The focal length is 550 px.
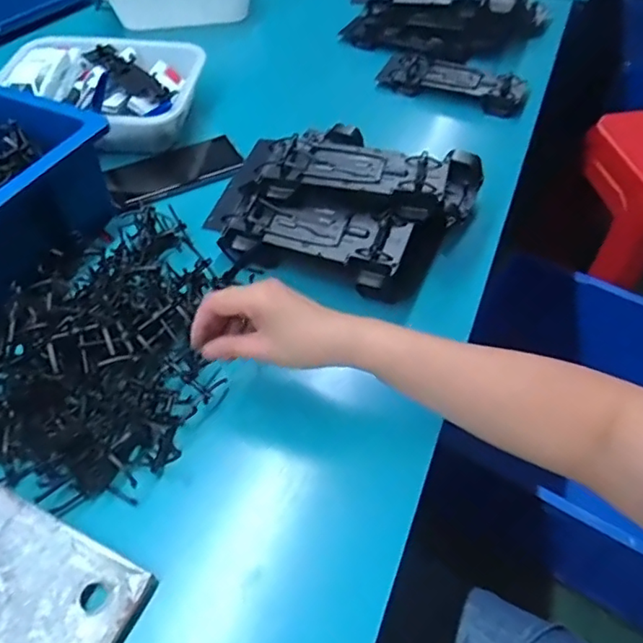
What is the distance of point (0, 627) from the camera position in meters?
0.349

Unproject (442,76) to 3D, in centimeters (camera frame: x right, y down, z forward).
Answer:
(15.8, -32.1, 72.3)

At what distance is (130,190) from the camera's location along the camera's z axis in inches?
26.77

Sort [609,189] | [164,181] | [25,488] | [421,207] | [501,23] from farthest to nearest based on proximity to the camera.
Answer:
[609,189] > [501,23] > [164,181] > [421,207] > [25,488]

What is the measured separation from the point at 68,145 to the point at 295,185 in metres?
0.217

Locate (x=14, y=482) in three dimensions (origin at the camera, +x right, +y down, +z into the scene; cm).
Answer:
(-23.4, 12.2, 42.0)

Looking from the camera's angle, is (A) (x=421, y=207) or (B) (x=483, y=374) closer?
(B) (x=483, y=374)

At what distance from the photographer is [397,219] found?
494 mm

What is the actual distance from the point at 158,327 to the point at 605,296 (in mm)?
919

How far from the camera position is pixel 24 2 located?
79.8 cm

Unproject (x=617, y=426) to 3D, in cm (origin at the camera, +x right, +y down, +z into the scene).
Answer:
(17.8, 6.3, 33.8)

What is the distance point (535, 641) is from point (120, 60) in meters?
0.746

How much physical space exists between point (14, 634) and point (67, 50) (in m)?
0.620

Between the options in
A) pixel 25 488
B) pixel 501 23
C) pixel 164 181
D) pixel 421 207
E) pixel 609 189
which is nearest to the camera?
pixel 25 488

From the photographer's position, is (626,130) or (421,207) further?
(626,130)

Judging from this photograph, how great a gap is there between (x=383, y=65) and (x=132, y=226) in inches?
16.51

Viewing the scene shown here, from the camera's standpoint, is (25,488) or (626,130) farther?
(626,130)

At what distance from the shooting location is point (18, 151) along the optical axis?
1.633 ft

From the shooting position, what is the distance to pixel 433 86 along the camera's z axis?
713mm

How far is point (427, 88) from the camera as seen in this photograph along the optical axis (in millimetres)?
715

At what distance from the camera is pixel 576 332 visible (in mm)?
1136

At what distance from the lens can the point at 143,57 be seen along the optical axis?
71.3cm

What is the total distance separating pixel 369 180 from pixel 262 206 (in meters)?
0.103
